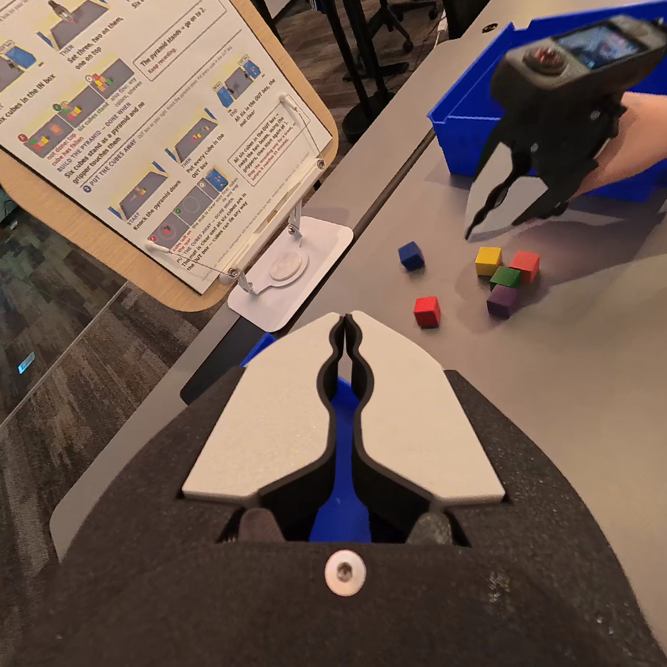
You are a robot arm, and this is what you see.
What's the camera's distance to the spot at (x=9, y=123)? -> 32.2 centimetres
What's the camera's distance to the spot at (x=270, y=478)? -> 6.7 centimetres
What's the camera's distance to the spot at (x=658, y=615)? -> 22.4 centimetres
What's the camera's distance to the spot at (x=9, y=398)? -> 252.1 centimetres
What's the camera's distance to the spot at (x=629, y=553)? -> 24.6 centimetres
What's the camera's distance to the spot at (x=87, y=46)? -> 34.3 centimetres
